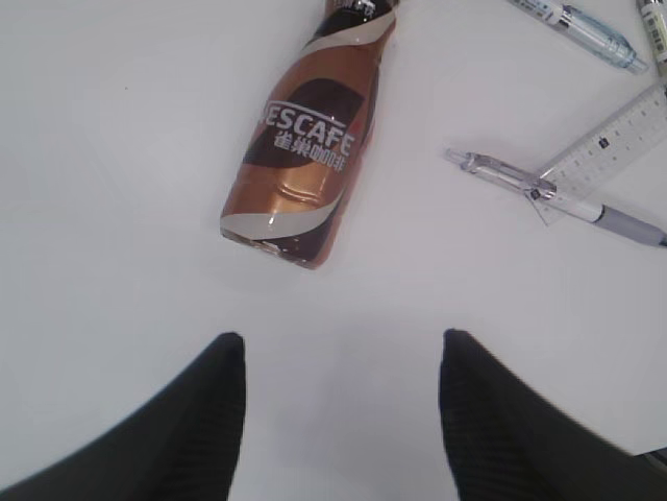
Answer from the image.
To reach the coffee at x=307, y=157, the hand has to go left.
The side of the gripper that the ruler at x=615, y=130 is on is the right.
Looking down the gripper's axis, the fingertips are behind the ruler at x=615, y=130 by 19.8 cm.
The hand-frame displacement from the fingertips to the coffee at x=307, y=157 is 1.5 cm left, 2.1 cm up and 13.2 cm forward.
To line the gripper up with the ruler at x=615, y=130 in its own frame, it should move 15.8 cm right and 2.1 cm up.
